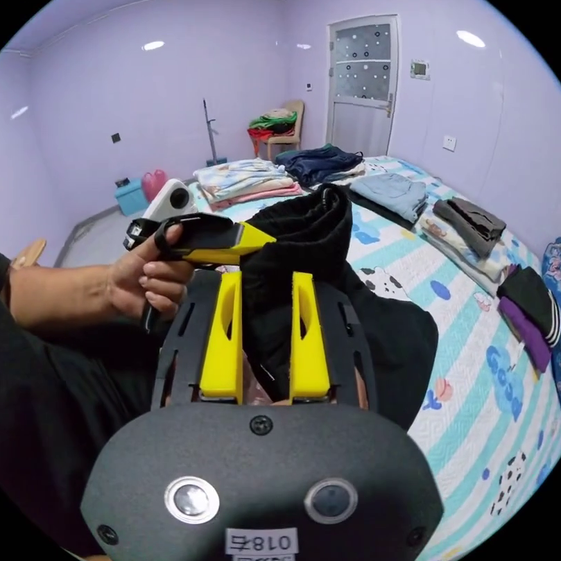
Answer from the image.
What distance is the point at (112, 194) from the camera at (cm)? A rough figure will do. Leave out the unit.
148
Is the gap between the camera and the point at (174, 123) smaller than 300 centimetres? (Y/N)
Y
Kindly provide the distance between the point at (174, 123) and the point at (389, 221). Report lengths in cm. A rough figure will do. Leave out the unit.
205
What's the camera-distance offset of the point at (150, 188) beyond the point at (389, 221) (cm)? A rough figure will do. Leave out the unit.
96
The point at (352, 185) is how far from the camera (cm)? A rough figure will do. Leave out the unit.
63
